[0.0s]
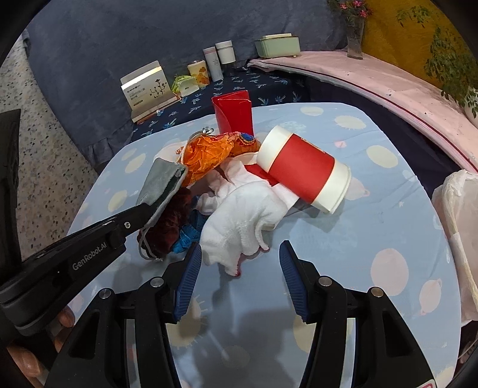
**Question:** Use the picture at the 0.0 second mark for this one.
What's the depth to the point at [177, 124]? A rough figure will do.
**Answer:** 523 mm

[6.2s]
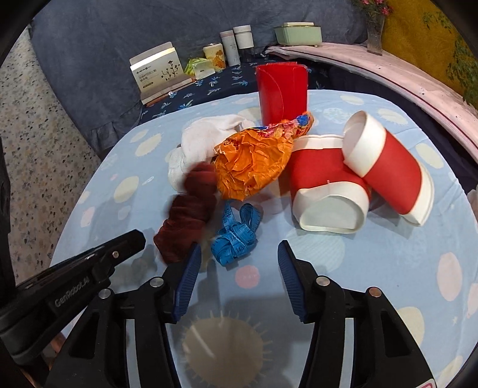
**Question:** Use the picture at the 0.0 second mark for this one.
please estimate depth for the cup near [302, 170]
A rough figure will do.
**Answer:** 148 mm

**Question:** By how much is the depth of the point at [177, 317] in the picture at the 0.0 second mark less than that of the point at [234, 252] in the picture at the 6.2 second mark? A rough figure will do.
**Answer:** 66 mm

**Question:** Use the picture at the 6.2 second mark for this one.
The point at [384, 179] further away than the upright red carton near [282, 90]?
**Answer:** no

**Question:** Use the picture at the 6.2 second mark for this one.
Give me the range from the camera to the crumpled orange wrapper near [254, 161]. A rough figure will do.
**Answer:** 120 mm

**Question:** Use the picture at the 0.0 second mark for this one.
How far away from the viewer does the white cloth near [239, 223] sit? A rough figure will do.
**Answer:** 138 mm

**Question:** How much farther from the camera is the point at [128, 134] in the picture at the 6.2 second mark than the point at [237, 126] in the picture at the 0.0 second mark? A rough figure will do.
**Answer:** 168 mm

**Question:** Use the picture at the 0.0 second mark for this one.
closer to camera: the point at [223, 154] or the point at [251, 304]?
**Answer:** the point at [251, 304]

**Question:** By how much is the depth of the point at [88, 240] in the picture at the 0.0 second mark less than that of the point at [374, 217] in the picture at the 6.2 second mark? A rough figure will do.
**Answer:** 54 mm

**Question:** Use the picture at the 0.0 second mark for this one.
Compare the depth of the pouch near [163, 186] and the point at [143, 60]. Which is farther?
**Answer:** the point at [143, 60]

